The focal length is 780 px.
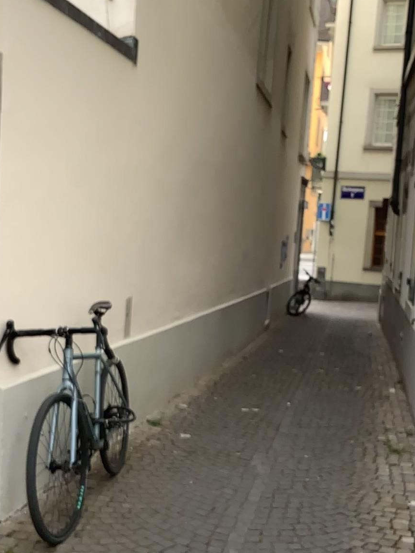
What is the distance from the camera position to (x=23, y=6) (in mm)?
3651

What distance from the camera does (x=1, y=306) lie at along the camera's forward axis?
3.58 meters

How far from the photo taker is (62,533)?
3.53m

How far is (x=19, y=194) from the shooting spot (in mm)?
3687

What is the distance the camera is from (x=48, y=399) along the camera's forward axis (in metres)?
3.90

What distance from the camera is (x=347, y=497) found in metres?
4.37

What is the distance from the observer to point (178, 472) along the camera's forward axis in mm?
4701

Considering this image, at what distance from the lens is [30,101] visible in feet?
12.4

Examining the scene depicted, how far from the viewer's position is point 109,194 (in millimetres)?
4795
